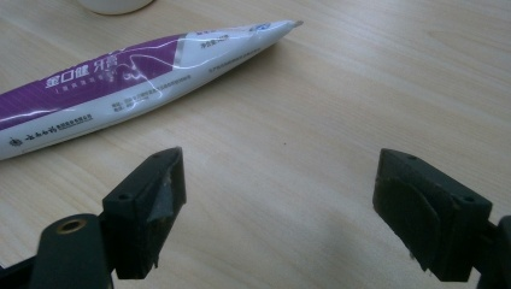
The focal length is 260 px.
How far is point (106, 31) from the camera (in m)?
0.20
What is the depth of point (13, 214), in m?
0.13
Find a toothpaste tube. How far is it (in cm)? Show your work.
Position in the image: (117, 86)
Edges: (134, 46), (156, 106)
Size in the image = sqrt((156 - 134)^2 + (106 - 46)^2) = 64 px
Real size: about 3.5 cm
Depth = focal length * real size / size in the image = 260 * 3.5 / 64 = 14.2 cm
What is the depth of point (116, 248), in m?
0.07
